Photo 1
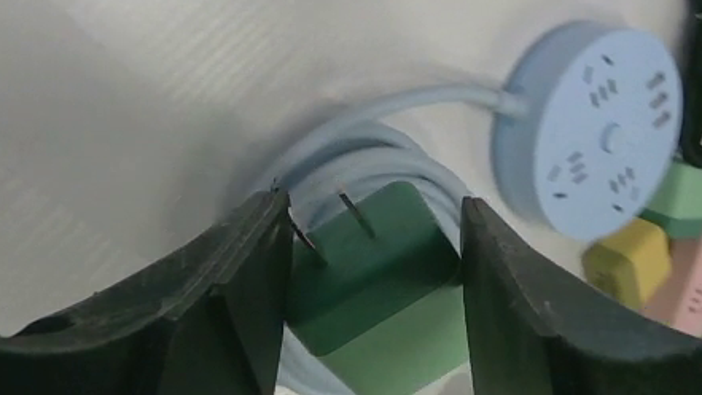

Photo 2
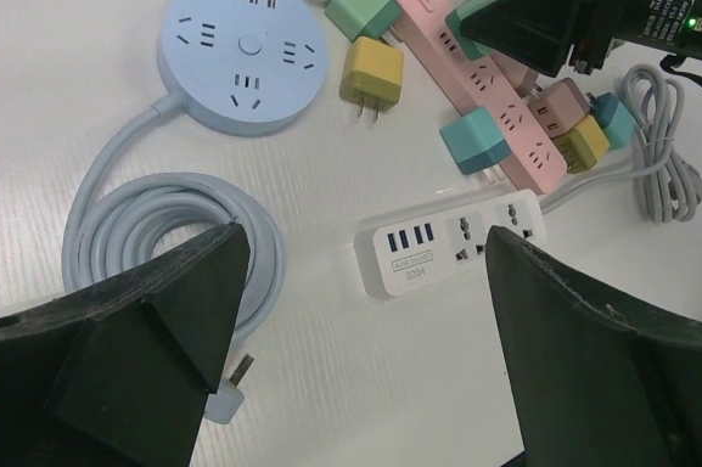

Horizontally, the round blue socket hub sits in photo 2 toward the left.
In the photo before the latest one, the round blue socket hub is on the right.
